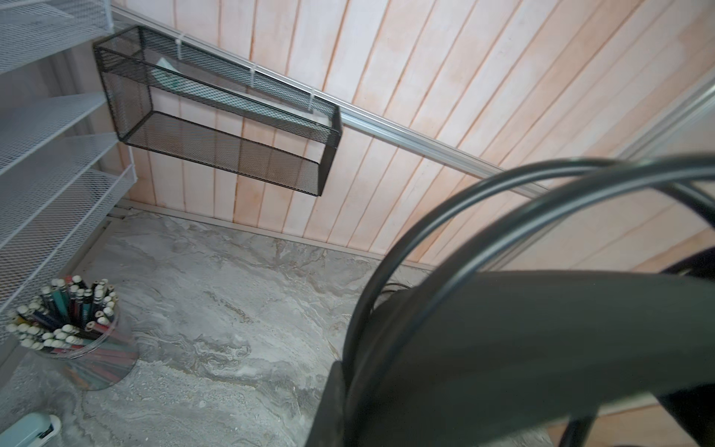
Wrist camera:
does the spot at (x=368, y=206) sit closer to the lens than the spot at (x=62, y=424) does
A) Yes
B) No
B
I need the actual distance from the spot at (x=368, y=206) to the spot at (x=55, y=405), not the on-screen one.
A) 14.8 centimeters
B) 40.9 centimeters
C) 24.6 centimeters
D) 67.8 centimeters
D
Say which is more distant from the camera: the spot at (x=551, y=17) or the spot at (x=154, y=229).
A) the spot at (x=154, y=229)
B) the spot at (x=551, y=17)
A
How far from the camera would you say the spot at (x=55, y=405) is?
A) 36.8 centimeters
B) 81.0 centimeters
A
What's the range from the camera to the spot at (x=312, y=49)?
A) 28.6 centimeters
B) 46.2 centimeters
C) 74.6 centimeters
B
